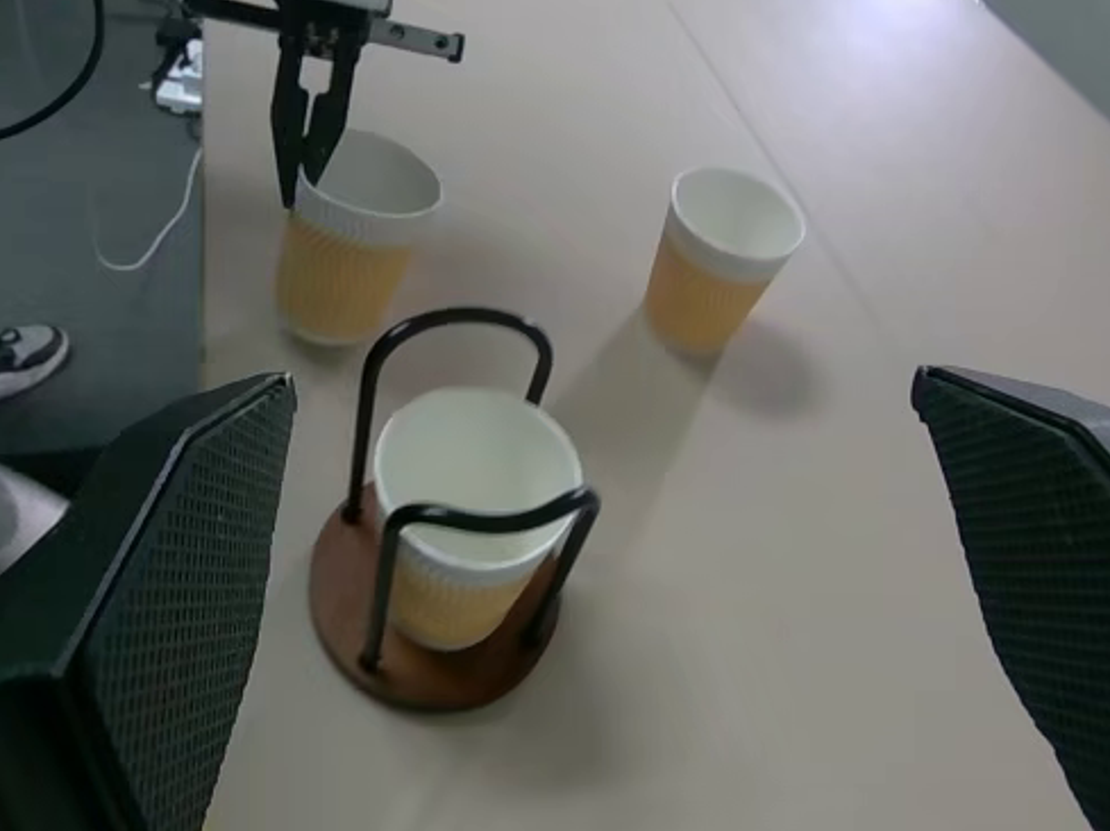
### how wide is the cup located at column 704, row 280, more than 0.14m? True or false?
false

### Work out how far the cup located at column 704, row 280 is from the camera's viewpoint. [metres] Digits only.
0.457

### how long is the cup located at column 704, row 280
[metres] Digits only.
0.098

